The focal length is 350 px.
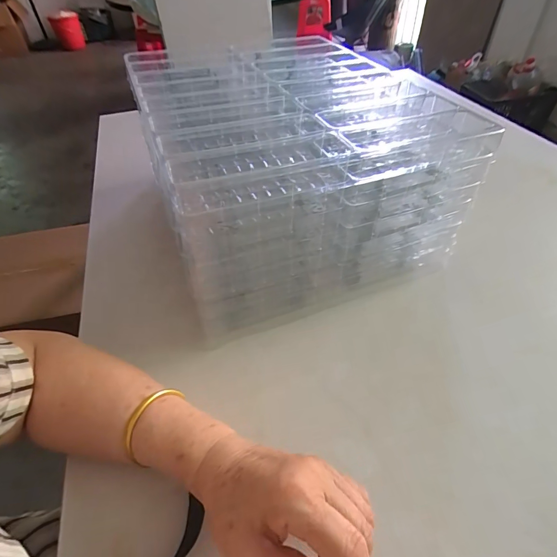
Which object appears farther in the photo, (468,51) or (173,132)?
(468,51)

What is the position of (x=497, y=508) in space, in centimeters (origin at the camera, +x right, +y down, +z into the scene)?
(18.3, 19.2, 29.1)

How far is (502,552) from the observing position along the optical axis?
271mm

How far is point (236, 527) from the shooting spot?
0.23 m

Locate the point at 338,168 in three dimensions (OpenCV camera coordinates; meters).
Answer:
(0.058, -0.107, 0.339)

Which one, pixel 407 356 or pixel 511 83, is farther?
pixel 511 83

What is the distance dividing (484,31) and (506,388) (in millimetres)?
2360

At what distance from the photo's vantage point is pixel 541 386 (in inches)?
14.07

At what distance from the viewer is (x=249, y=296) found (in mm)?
391

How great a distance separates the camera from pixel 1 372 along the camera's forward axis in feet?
0.91

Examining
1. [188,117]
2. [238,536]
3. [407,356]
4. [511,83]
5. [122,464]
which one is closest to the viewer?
[238,536]

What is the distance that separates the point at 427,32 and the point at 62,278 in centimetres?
252.7

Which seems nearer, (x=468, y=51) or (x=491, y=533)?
(x=491, y=533)

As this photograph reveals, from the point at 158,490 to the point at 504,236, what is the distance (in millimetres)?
526

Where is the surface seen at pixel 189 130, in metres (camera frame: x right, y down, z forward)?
(-0.144, -0.238, 0.562)

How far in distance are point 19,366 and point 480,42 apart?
2.59m

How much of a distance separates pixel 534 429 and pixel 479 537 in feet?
0.38

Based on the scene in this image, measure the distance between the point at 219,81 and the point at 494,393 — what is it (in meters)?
0.51

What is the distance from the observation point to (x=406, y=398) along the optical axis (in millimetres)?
356

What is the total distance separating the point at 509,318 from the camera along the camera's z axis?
0.41 m

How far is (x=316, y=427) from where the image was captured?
34.0 centimetres

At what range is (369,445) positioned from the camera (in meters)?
0.33

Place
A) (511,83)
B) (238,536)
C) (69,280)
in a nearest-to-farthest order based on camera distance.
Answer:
1. (238,536)
2. (69,280)
3. (511,83)
